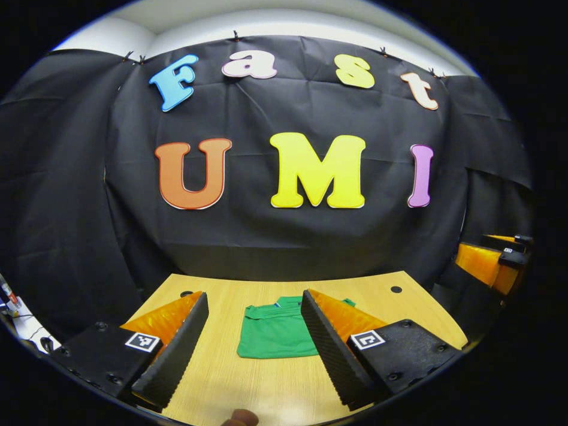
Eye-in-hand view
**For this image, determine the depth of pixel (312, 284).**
70.5 cm

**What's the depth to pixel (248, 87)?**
57.2 cm

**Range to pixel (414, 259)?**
73.1 cm

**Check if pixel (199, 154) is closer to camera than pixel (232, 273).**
yep

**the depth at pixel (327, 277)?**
73.0 cm

